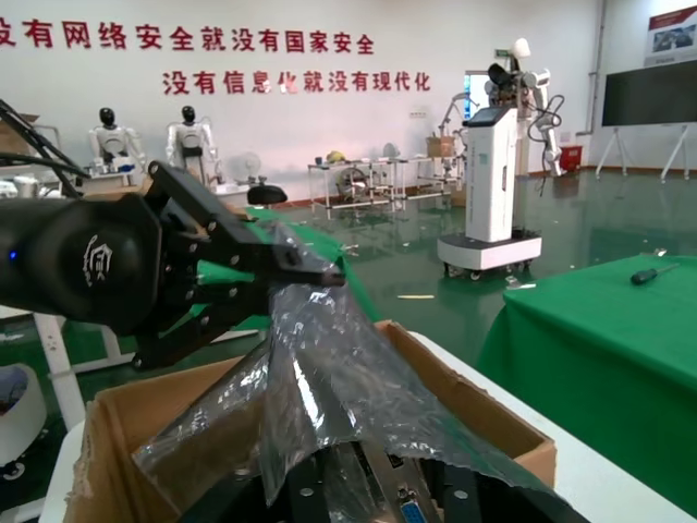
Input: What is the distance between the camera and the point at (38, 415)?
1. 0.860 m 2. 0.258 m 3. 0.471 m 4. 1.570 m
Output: 4. 1.570 m
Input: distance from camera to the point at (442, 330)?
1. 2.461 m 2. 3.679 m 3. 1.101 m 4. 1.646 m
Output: 1. 2.461 m
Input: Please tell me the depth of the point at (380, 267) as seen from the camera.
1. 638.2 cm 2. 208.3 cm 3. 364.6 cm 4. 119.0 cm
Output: 3. 364.6 cm
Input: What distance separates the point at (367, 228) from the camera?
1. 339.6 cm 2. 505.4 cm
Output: 2. 505.4 cm
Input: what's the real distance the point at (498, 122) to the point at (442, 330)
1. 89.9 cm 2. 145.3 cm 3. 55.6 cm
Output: 2. 145.3 cm
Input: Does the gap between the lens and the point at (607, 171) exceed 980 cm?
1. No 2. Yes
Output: 1. No
